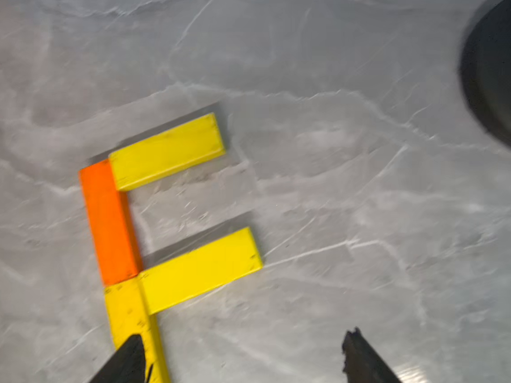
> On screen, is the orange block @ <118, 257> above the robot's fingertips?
Yes.
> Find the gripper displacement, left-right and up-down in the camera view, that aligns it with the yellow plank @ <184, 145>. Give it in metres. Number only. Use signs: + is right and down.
[-0.049, -0.006]
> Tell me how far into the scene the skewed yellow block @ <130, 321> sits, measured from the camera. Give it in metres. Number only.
0.223
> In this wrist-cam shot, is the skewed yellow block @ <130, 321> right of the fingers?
No.
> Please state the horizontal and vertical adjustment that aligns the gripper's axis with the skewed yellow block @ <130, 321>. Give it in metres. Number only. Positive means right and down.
[-0.086, 0.099]
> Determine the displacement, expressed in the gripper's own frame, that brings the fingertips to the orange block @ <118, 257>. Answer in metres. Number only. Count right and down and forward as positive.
[-0.099, 0.065, 0.119]
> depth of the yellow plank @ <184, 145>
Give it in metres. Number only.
0.232
